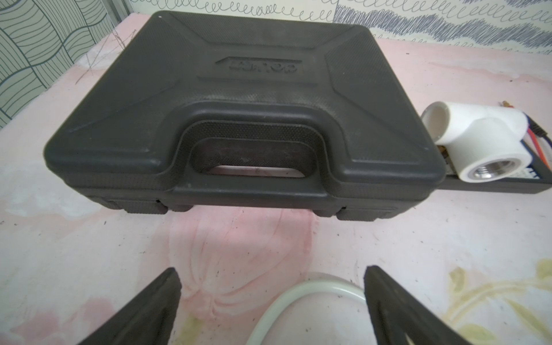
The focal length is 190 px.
<question>Planning a pinch grasp: is the black tool case narrower than the 36 centimeters finger gap?</question>
<answer>yep</answer>
